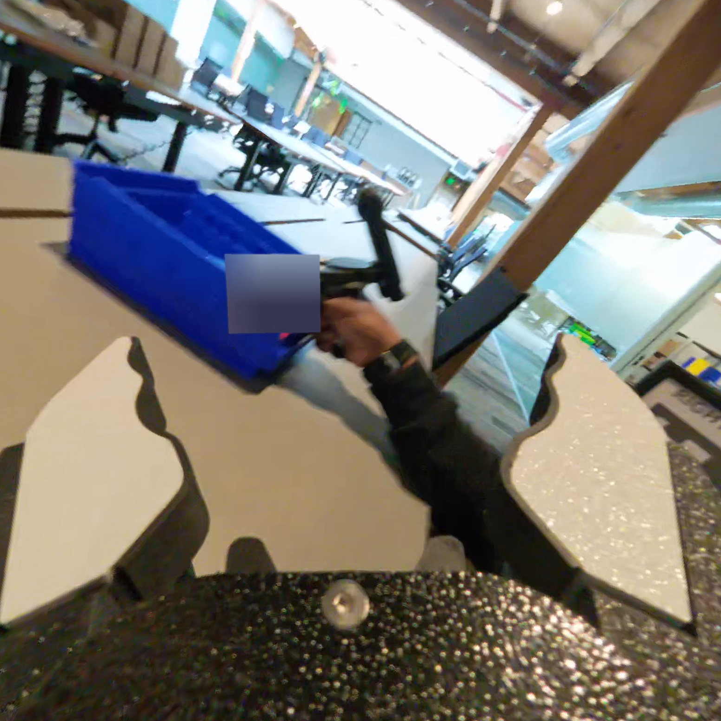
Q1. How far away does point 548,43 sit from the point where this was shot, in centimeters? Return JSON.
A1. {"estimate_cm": 478.5}

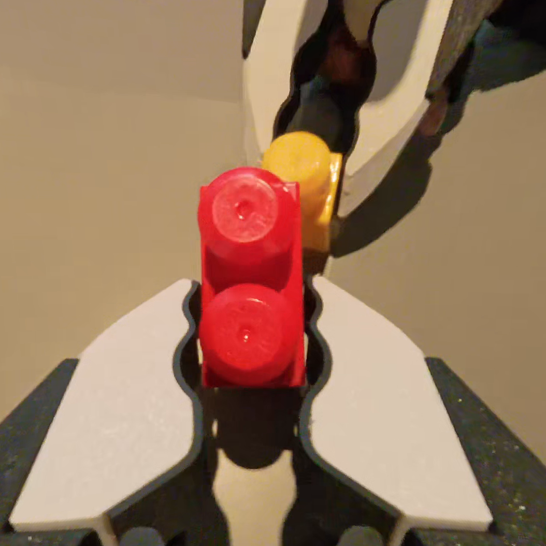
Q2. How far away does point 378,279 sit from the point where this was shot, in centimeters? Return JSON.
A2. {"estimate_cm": 20.9}

